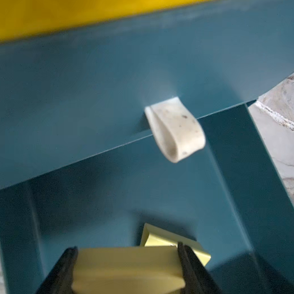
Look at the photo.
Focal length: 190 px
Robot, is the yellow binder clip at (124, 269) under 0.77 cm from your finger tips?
nope

